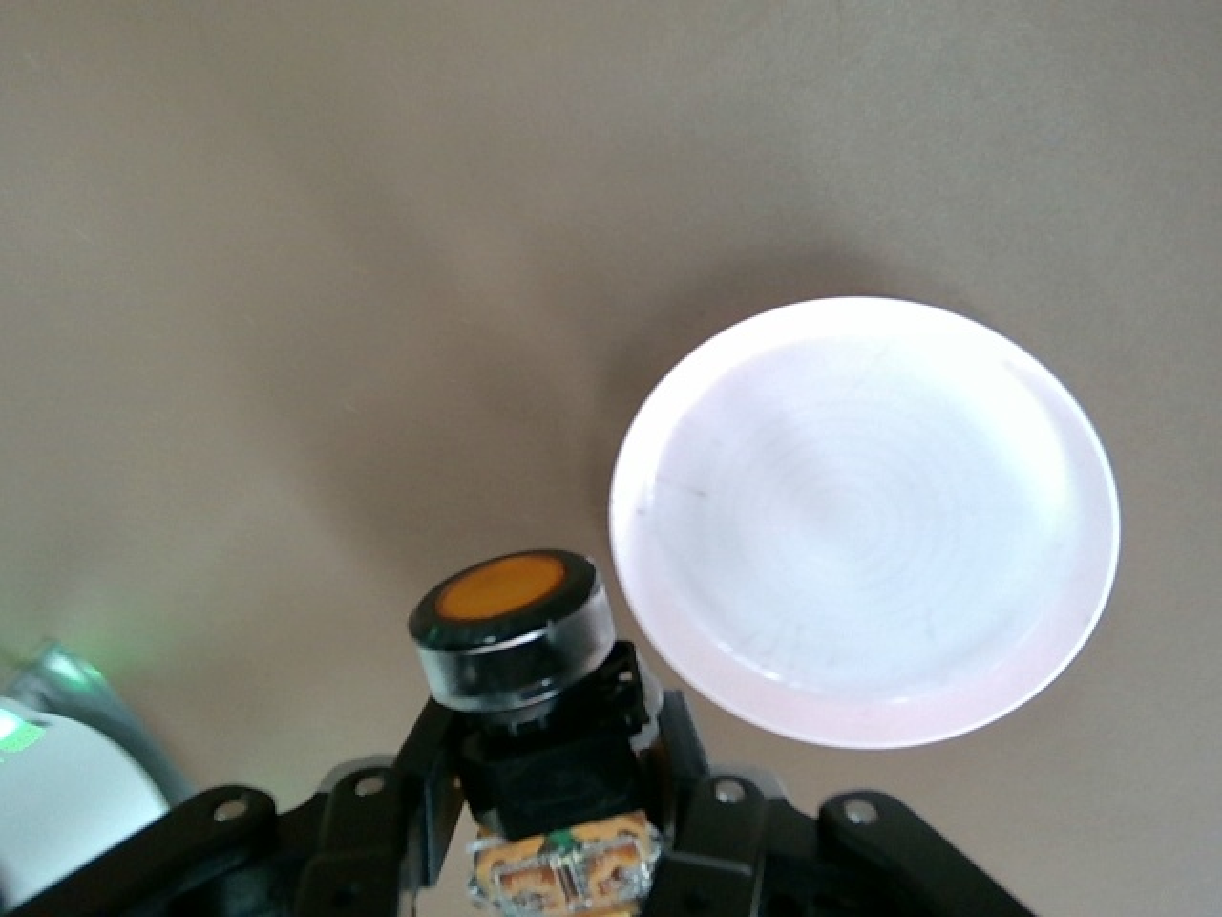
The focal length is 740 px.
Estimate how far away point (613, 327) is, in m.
0.303
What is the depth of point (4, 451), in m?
0.433
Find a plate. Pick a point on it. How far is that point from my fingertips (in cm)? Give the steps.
Where the fingertips would meet: pixel (566, 730), depth ~ 16.4 cm
Plate: pixel (867, 507), depth ~ 29.2 cm
Ahead = object depth - fingertip depth = 29.2 - 16.4 = 12.8 cm
Right of the fingertips ~ 11.1 cm
Down from the fingertips ~ -4.2 cm
Distance = sqrt(ahead**2 + right**2 + down**2) = sqrt(12.8**2 + 11.1**2 + (-4.2)**2) = 17.5 cm
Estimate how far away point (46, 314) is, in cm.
39.0
